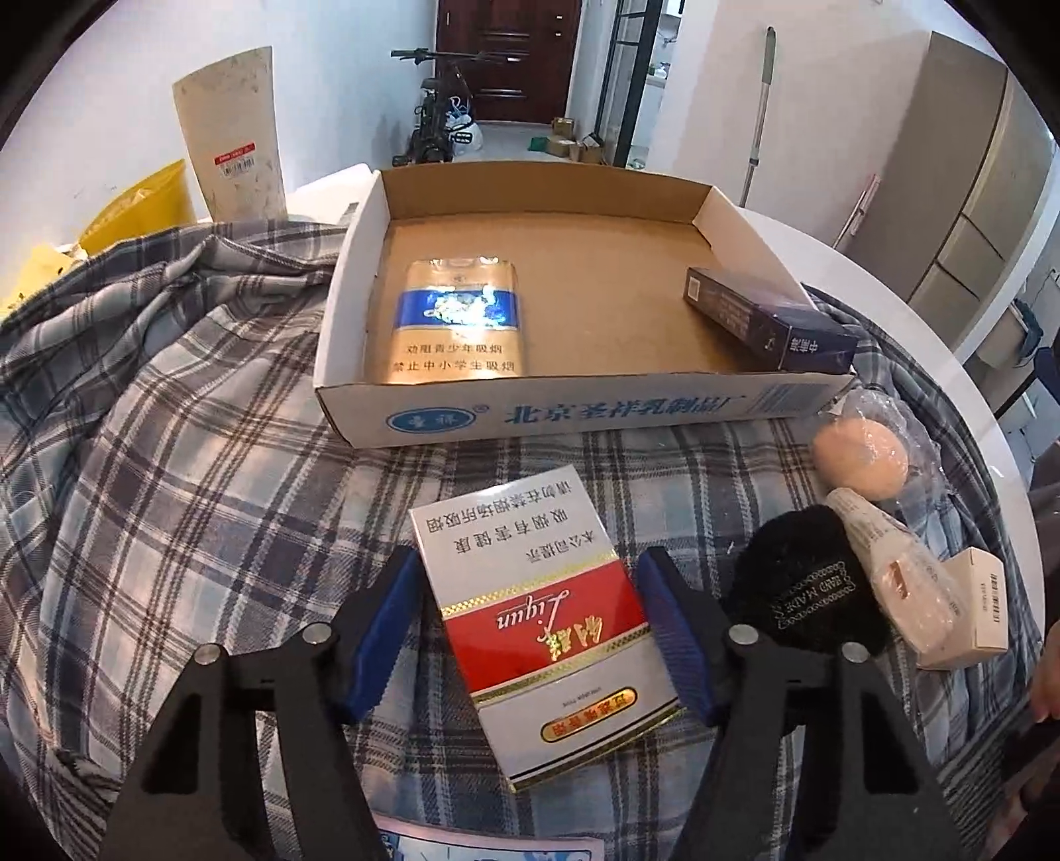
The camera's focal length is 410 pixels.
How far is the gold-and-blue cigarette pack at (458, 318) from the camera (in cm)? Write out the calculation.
Actual size ≈ 5.3 cm
Edges: (394, 323), (519, 315)
Apparent size = √((519 - 394)² + (323 - 315)²) = 125 px
Distance from the camera = focal length · actual size / apparent size = 410 · 5.3 / 125 = 17.4 cm
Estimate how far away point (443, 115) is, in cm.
162.2
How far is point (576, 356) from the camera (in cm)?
18.7
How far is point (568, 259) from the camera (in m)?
0.224
